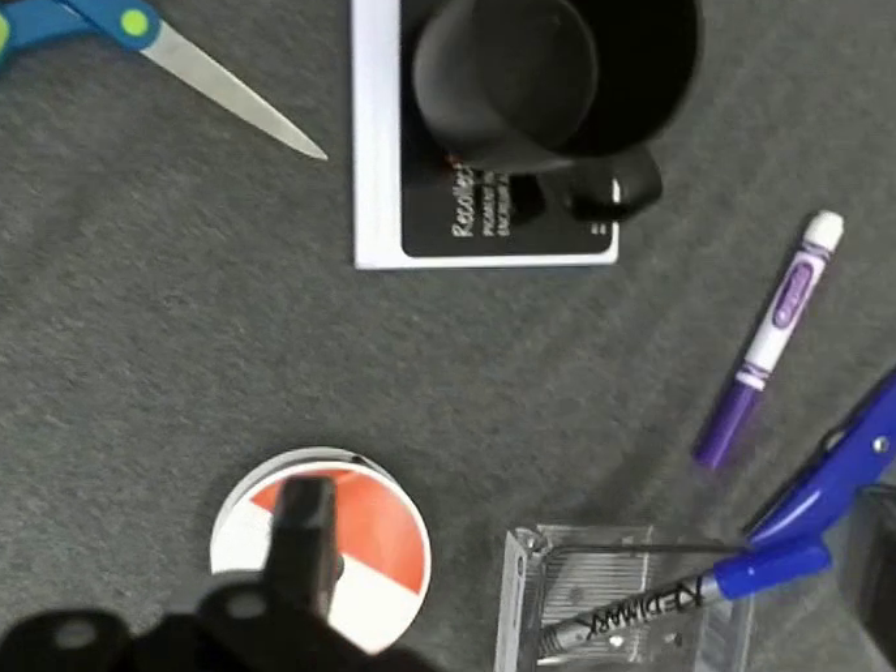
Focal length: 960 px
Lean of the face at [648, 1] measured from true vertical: 5 deg
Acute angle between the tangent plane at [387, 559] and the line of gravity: 90 deg
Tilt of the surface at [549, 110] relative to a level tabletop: 13 deg
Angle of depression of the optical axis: 74 deg
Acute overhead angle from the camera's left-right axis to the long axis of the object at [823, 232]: 63 deg
